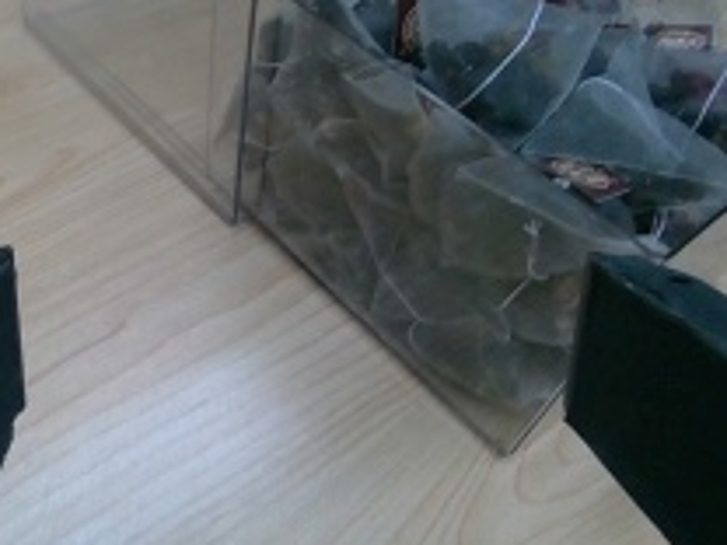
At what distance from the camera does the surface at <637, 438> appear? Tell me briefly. The camera is 9.1 cm from the surface at <637, 438>.
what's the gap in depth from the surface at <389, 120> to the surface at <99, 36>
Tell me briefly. By about 8.9 cm.
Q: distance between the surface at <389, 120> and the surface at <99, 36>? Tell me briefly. About 16.2 cm.
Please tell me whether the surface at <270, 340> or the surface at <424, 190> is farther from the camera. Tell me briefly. Looks like the surface at <270, 340>.
